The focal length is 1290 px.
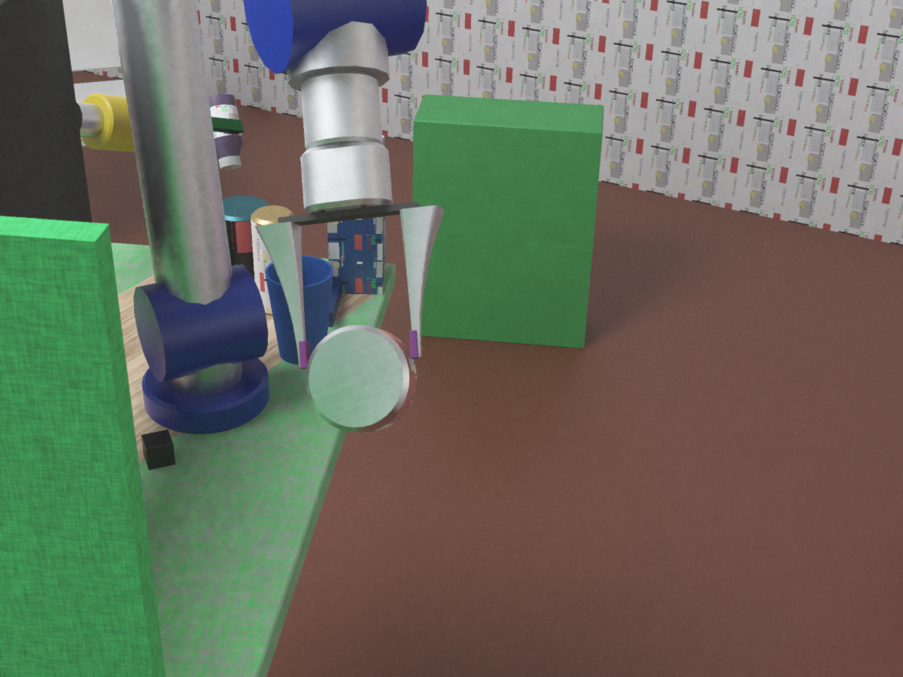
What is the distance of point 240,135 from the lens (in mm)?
1832

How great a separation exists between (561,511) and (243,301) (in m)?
1.541

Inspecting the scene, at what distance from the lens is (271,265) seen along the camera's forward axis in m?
1.533

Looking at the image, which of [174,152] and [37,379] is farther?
[174,152]

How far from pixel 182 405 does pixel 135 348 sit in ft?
0.657

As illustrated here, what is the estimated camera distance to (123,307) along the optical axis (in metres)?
1.666

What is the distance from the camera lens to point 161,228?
53.22 inches

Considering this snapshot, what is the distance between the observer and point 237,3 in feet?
15.305

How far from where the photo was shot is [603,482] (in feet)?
9.519

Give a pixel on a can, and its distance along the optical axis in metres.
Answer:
(360, 378), 1.016 metres

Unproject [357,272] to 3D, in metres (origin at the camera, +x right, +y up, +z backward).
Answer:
(-0.123, 0.086, -1.692)

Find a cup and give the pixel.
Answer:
(313, 306)

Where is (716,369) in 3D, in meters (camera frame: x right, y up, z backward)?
(0.682, -0.080, -3.323)

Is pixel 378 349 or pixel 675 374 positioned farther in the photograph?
pixel 675 374

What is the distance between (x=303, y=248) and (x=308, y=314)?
93.47 inches

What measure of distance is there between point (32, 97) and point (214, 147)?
0.676ft

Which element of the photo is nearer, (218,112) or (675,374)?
(218,112)

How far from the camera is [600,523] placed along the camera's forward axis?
9.105 feet

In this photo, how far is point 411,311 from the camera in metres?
1.026
